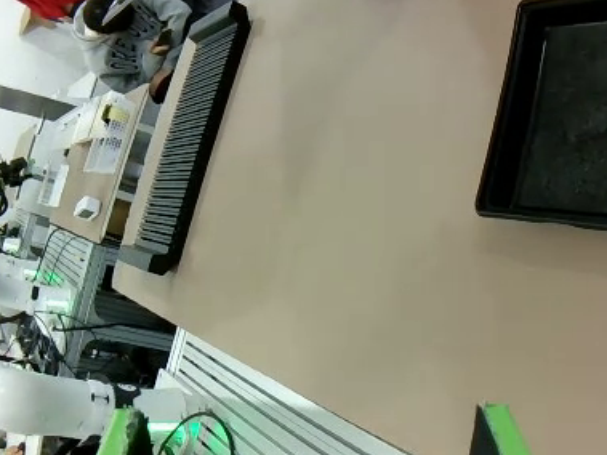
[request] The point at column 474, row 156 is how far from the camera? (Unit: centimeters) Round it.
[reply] 48 centimeters.
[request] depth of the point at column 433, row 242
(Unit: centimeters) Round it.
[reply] 49 centimeters.
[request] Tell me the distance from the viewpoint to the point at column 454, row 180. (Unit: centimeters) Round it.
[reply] 49 centimeters.
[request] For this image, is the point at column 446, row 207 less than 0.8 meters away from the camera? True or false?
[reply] True.
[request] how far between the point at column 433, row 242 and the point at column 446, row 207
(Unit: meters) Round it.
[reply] 0.03 meters.
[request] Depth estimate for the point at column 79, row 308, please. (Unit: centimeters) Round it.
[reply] 201 centimeters.
